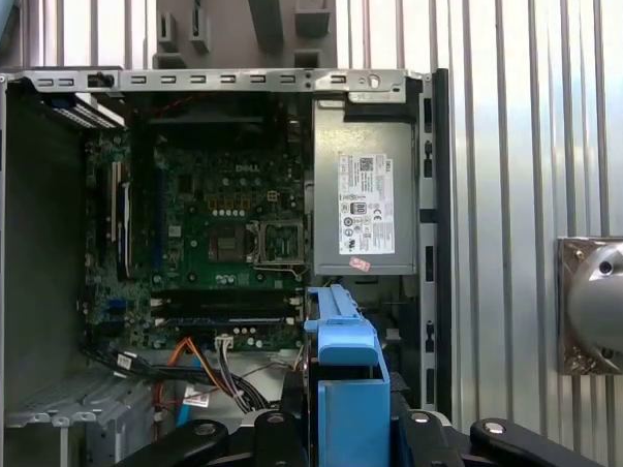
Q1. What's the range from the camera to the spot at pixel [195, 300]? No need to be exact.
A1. about 45 cm

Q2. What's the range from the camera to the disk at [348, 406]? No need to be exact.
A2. about 12 cm

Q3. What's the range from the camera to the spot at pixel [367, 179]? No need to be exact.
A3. about 32 cm

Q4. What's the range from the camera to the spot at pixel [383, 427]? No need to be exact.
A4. about 12 cm

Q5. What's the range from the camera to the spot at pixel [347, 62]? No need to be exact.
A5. about 48 cm

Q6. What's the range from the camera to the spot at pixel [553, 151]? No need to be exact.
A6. about 48 cm

